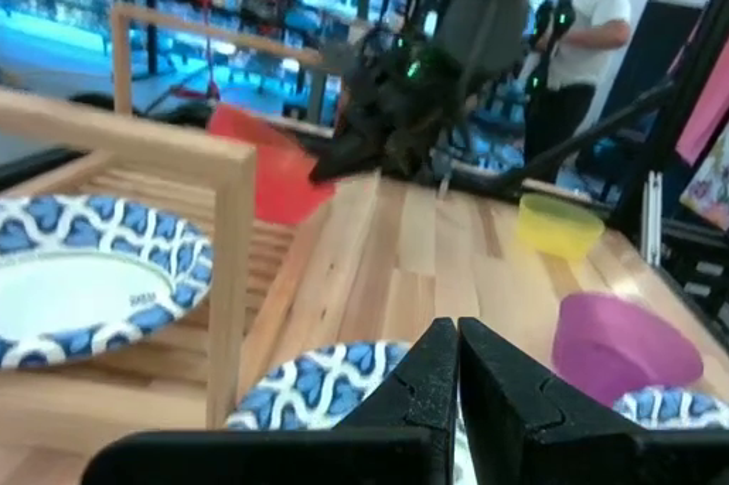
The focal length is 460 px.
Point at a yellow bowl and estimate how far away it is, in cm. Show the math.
Pixel: (561, 228)
Edges: (519, 215), (596, 241)
Apparent size = sqrt((596 - 519)^2 + (241 - 215)^2) = 81 px
Actual size ≈ 11.1 cm
Depth = focal length * actual size / apparent size = 460 * 11.1 / 81 = 63.0 cm
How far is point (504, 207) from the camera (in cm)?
76.6
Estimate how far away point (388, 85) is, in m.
0.373
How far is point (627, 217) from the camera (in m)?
0.788
